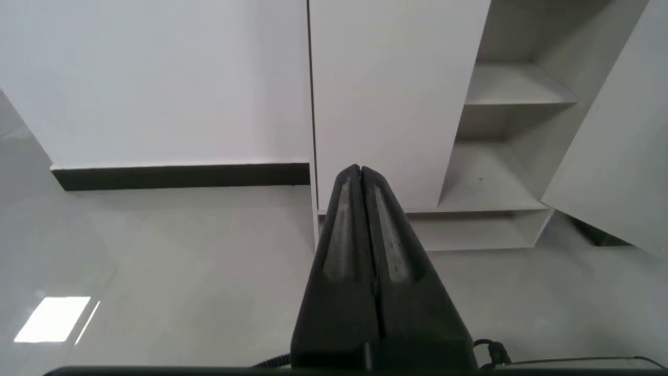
What's the straight distance from point (601, 220) over to point (555, 69)? (in mm) 313
For point (210, 128) and point (380, 112), whose distance to the camera is larger? point (210, 128)
Depth estimate for point (551, 262), please. (in mm) 771
Tell me if point (654, 244) is beyond 290 mm from the camera. Yes.
What distance is point (601, 220) from the camera at? (in mm) 664
Tell me the distance from the camera to point (555, 69). (in mm) 681
